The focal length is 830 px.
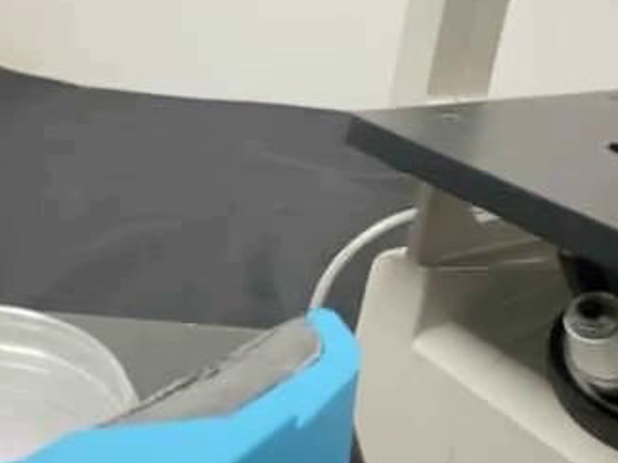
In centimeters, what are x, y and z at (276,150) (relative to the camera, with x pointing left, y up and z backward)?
(2.8, 6.9, -70.6)

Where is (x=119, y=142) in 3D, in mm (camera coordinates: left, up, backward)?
(155, 73, -671)

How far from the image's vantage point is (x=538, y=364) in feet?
0.978

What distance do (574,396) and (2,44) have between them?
2.412 ft

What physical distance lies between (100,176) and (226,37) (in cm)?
29.3

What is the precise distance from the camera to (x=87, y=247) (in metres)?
0.505

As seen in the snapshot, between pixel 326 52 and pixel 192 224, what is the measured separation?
0.368 metres

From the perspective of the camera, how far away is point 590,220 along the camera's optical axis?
215mm

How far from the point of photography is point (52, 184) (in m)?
0.584

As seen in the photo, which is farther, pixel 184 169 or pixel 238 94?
pixel 238 94

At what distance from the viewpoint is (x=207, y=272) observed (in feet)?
1.598

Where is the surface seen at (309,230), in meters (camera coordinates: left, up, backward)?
(0.000, 0.001, -0.555)

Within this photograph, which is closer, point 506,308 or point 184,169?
point 506,308

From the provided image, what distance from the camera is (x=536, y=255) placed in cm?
32.6

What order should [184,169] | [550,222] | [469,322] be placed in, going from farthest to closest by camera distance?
[184,169] > [469,322] > [550,222]

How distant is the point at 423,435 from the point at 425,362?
2.8 centimetres

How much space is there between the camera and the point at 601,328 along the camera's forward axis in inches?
9.45

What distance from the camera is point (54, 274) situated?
471mm

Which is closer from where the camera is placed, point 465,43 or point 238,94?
point 465,43

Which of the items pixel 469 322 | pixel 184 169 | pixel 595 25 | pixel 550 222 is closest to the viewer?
pixel 550 222

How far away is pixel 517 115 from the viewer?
0.297 m

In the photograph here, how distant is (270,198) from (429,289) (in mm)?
312

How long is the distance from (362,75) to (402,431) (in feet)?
1.938
